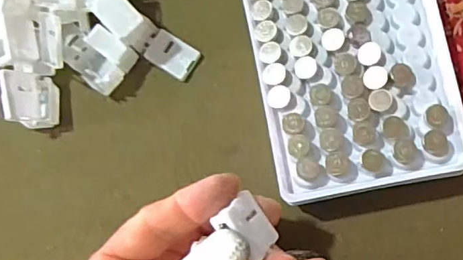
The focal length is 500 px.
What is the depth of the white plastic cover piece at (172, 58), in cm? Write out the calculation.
Edges: (149, 41), (193, 69)
Real span ≈ 2.9 cm
Apparent span = sqrt((193 - 149)^2 + (69 - 41)^2) = 52 px
Depth = focal length * real span / apparent span = 500 * 2.9 / 52 = 27.9 cm
